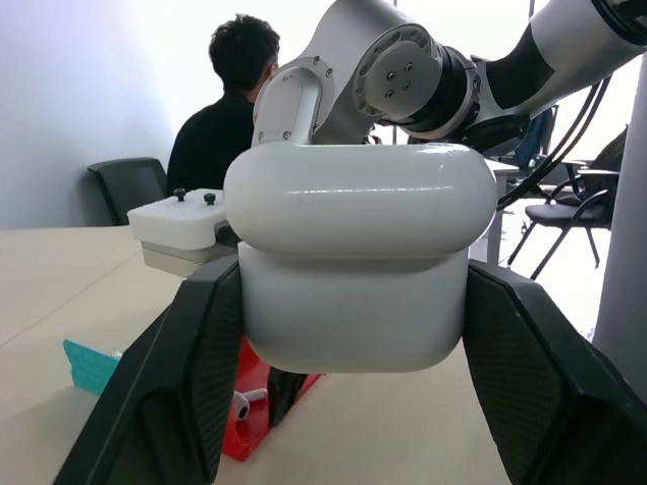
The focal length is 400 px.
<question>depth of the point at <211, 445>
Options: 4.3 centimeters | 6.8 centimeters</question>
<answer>6.8 centimeters</answer>
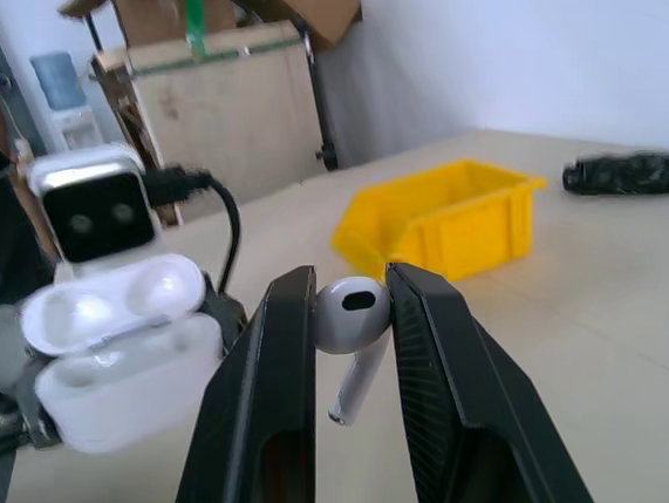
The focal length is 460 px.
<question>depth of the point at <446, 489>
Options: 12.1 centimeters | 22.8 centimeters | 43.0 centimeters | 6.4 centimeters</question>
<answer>6.4 centimeters</answer>
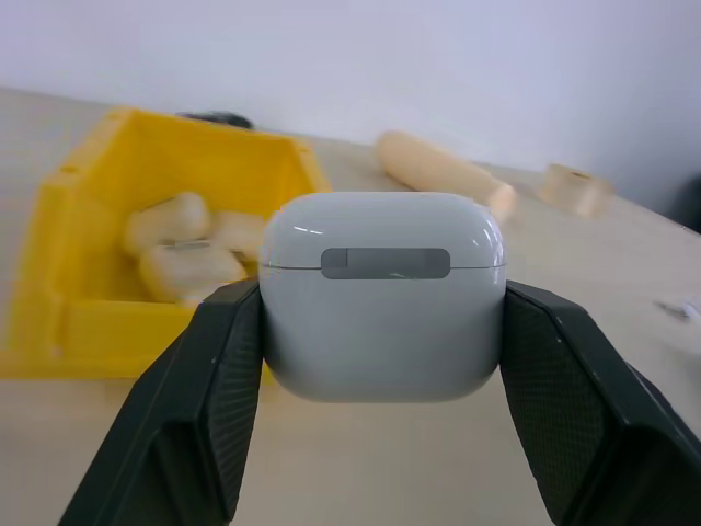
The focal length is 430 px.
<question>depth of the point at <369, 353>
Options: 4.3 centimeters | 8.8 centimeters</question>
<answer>8.8 centimeters</answer>
